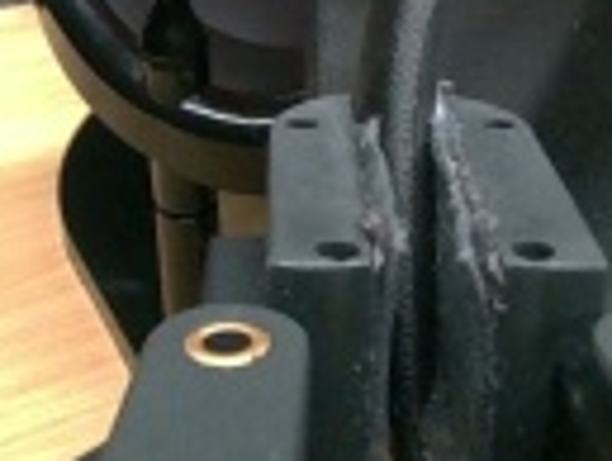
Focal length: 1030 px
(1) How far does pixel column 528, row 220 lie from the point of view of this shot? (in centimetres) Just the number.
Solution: 8.3
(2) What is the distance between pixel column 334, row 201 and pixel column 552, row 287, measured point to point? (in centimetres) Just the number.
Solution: 2.0
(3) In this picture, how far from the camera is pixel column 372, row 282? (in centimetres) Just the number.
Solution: 8.0
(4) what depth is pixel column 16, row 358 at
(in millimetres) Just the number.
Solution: 331
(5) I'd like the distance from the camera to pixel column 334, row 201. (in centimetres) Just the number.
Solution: 8.7
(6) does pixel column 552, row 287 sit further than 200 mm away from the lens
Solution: No
